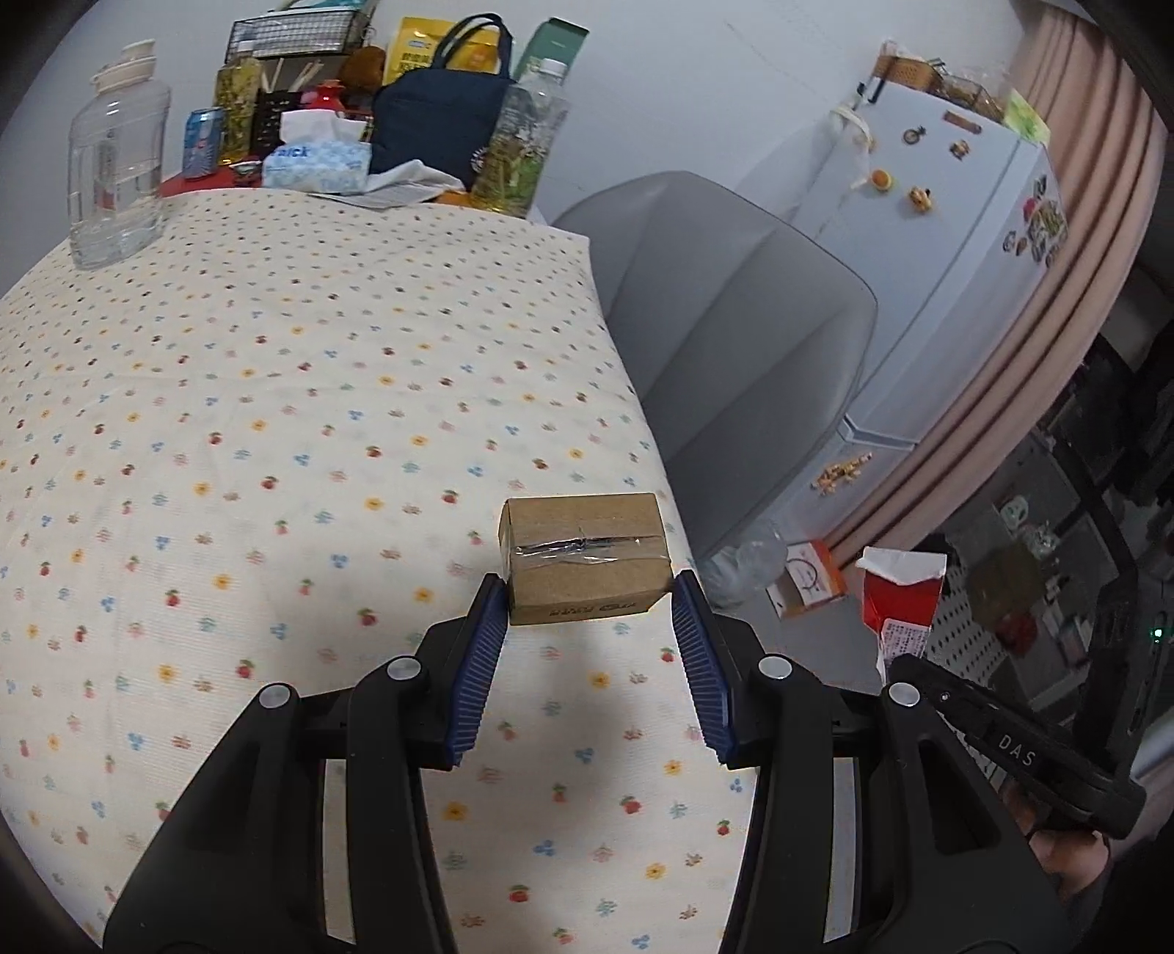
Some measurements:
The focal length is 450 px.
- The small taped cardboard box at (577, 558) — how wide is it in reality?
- 4.6 centimeters
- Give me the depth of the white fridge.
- 63.2 centimeters
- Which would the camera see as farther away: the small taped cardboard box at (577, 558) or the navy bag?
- the navy bag
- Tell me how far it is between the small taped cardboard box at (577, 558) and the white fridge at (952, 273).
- 100.8 centimeters
